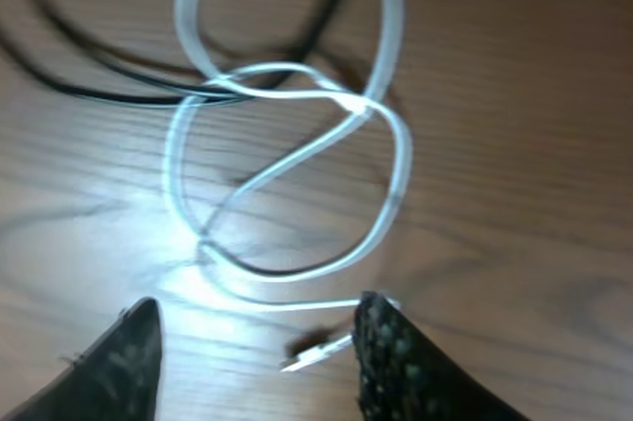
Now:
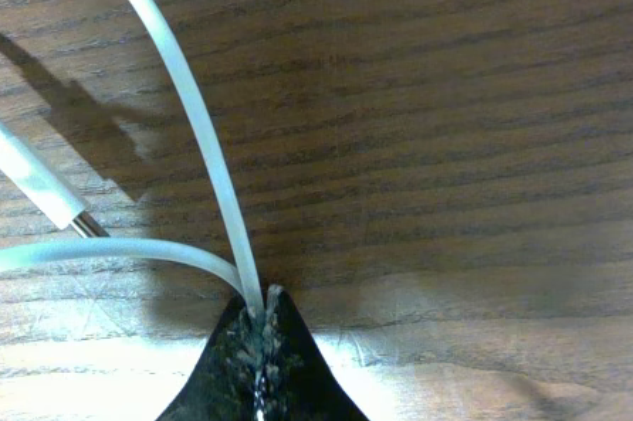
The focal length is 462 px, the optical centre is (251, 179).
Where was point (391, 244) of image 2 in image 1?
[429, 180]
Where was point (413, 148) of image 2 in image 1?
[450, 146]
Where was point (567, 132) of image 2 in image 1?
[504, 156]
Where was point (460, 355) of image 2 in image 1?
[438, 231]
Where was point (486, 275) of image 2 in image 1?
[458, 201]
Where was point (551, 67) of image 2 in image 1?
[506, 132]
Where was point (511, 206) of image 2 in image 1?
[476, 178]
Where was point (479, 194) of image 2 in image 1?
[467, 170]
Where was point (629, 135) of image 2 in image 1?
[524, 164]
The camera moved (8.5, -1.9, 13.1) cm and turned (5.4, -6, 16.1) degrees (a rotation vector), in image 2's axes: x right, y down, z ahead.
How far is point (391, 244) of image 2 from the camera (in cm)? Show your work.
In image 1: (429, 180)
Lens distortion: small
Corrected for the turn = (429, 180) rotated by (-5.4, 6, -16.1) degrees = (485, 165)
Parallax in x = 485 − 391 = 94 px
Pixels from centre = 485 − 251 = 234 px
Depth = (focal length × move right − pixels from centre × move ahead) ÷ parallax = (462 × 8.5 − 234 × 13.1) ÷ 94 = (3927 − 3065.4) ÷ 94 = 861.6 ÷ 94 = 9.2 cm
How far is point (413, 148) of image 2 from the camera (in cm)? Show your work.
In image 1: (450, 146)
Lens distortion: small
Corrected for the turn = (450, 146) rotated by (-5.4, 6, -16.1) degrees = (496, 125)
Parallax in x = 496 − 413 = 83 px
Pixels from centre = 496 − 251 = 245 px
Depth = (focal length × move right − pixels from centre × move ahead) ÷ parallax = (462 × 8.5 − 245 × 13.1) ÷ 83 = (3927 − 3209.5) ÷ 83 = 717.5 ÷ 83 = 8.6 cm
